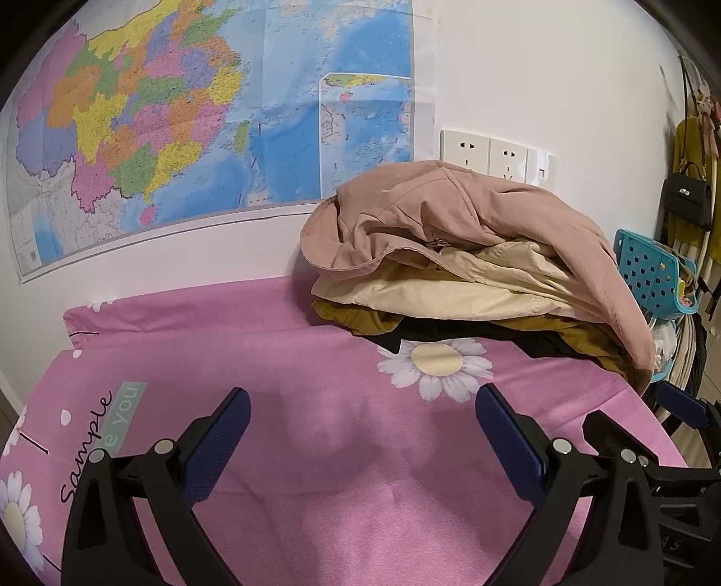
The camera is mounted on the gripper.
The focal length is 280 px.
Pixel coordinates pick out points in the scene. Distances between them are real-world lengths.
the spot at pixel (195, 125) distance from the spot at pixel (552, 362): 59.9 cm
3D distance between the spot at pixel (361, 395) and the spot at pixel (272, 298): 21.5 cm
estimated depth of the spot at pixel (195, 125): 28.1 cm
